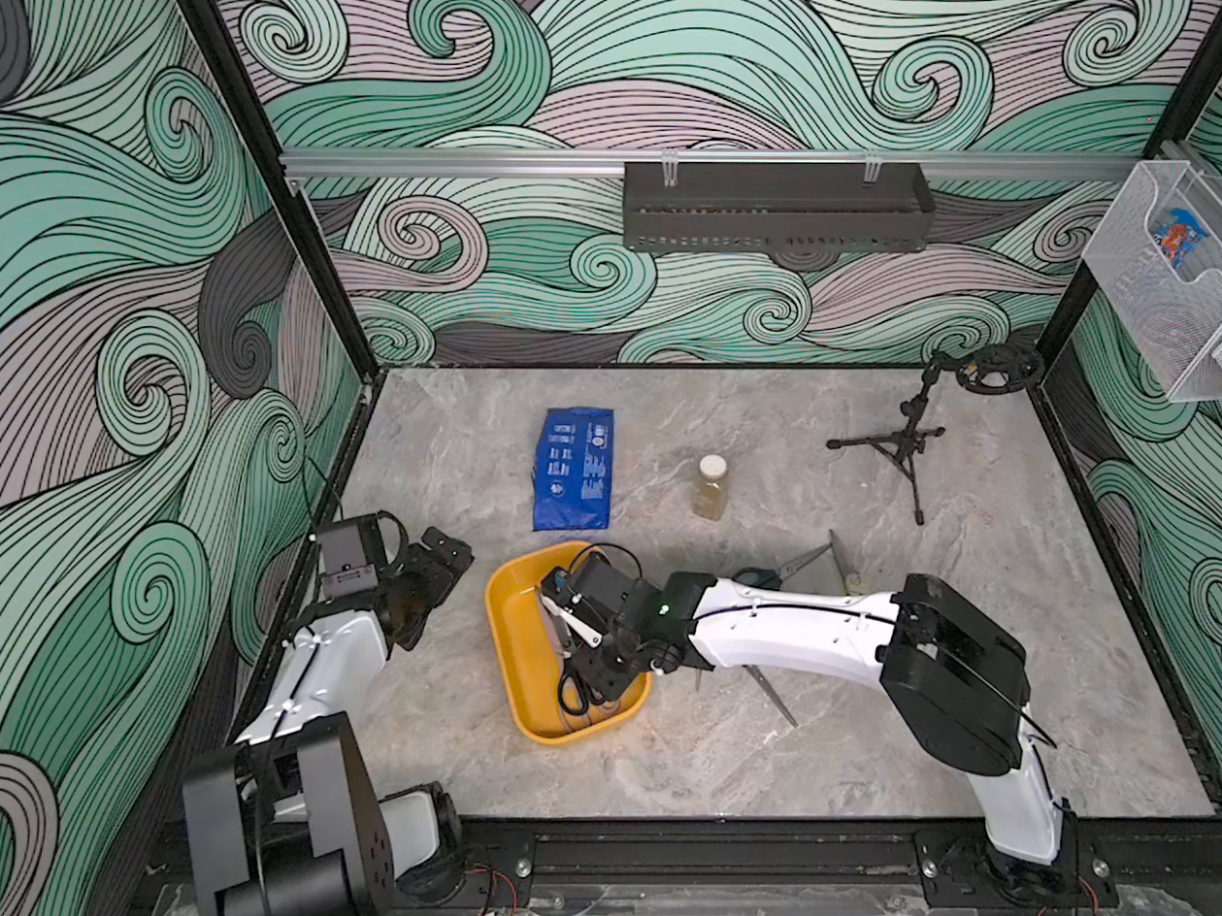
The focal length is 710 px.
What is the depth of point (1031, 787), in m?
0.56
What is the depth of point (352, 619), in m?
0.60
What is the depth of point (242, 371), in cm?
92.2
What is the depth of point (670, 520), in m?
1.04
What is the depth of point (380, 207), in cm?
104.3
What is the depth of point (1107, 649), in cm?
91.0
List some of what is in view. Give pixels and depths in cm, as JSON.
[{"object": "black mini tripod stand", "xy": [985, 369], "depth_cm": 88.2}]
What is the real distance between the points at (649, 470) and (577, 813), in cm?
48.4
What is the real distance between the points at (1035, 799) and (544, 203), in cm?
92.7
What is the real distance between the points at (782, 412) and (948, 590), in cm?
67.3
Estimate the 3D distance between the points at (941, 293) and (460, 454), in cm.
83.1
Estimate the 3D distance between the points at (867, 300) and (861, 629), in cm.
77.7
